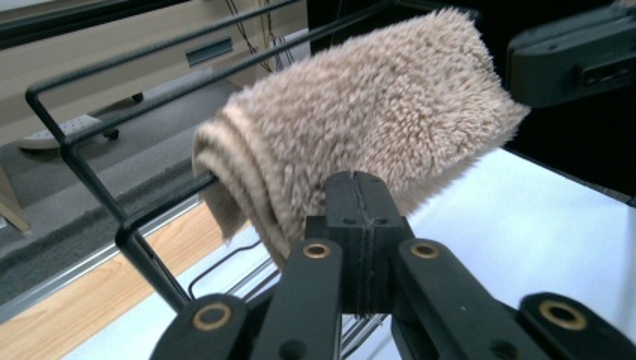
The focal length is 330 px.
Measure the straight-line distance from the surface at (488,258) to the surface at (188,156). (in centimeters) Reply in plain English.
Answer: Roughly 134.3 centimetres in a straight line.
The surface at (62,168) is further than the surface at (596,224) by how much (centimeters)? Reply in plain English.
Answer: by 101.9 centimetres
Which is farther out, the surface at (488,258) or the surface at (300,258)? Reply in plain English.
Answer: The surface at (488,258) is further.
depth from camera for the surface at (486,129)
(in centimeters) Reply in plain English.
Answer: It's about 14.4 centimetres away.
